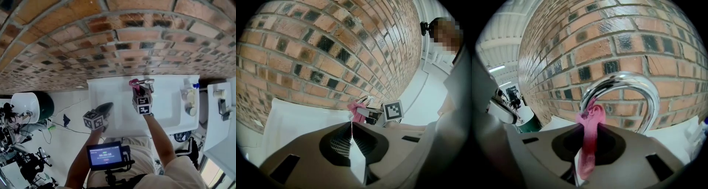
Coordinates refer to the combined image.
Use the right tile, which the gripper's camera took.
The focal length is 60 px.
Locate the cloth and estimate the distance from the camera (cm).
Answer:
(590, 122), 8.9 cm

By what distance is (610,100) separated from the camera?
0.537ft

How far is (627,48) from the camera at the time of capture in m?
0.10

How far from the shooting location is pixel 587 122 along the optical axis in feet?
0.30

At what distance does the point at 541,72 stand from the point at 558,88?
196 millimetres

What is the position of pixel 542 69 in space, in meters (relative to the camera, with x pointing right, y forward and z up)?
(-0.282, 0.258, 0.145)

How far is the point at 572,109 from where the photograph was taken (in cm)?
25.3

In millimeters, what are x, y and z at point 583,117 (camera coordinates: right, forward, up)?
(-12, 96, -45)

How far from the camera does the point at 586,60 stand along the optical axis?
0.15 m

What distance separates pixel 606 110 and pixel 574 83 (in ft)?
0.49

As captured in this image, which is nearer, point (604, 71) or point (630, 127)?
point (604, 71)

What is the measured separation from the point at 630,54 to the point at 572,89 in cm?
21.3

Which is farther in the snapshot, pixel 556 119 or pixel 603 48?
pixel 556 119

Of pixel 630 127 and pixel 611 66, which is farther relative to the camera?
pixel 630 127

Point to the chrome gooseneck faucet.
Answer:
(636,83)

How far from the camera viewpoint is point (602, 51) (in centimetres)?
12.4

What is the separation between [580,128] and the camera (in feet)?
0.26

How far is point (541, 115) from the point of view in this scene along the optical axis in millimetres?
653

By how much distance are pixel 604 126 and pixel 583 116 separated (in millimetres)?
40
